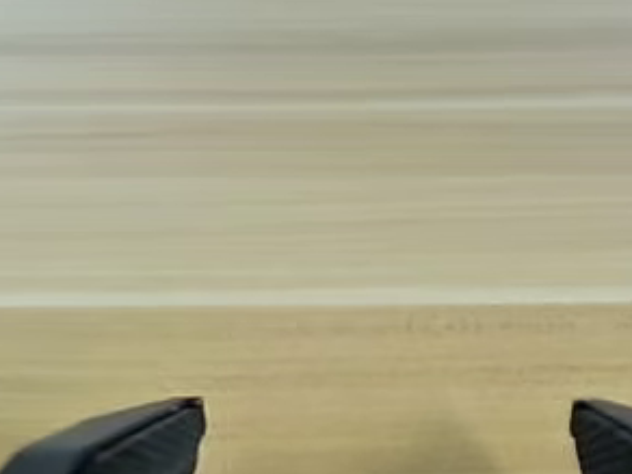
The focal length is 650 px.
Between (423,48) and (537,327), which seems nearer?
(537,327)

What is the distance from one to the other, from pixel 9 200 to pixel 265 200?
0.257 feet

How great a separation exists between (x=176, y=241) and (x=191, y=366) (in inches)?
2.08

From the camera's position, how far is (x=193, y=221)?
19.6 cm

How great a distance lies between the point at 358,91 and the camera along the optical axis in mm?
268

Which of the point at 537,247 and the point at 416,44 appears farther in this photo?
the point at 416,44

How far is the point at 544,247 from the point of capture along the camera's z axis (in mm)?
172

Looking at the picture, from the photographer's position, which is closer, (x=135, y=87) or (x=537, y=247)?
(x=537, y=247)

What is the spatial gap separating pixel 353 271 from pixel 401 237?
0.020 m

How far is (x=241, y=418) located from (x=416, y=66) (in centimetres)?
19.9

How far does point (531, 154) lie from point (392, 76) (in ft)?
0.262

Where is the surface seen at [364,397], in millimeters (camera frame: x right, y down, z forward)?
(10, 33, 133)

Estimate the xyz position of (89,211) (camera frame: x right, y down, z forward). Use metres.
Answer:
(-0.067, -0.007, 0.205)

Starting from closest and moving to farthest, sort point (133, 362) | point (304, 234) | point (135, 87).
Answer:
1. point (133, 362)
2. point (304, 234)
3. point (135, 87)

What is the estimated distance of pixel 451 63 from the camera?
0.287m

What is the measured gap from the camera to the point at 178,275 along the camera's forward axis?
17.4 cm

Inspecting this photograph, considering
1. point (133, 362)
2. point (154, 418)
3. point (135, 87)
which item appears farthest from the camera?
point (135, 87)

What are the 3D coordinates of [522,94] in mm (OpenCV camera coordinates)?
(80, -54, 259)

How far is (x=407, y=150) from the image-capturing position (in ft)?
0.744

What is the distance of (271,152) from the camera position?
23.2cm

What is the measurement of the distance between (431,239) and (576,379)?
0.197 ft

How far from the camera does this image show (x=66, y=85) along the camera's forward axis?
0.287 metres

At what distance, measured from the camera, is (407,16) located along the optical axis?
1.116ft
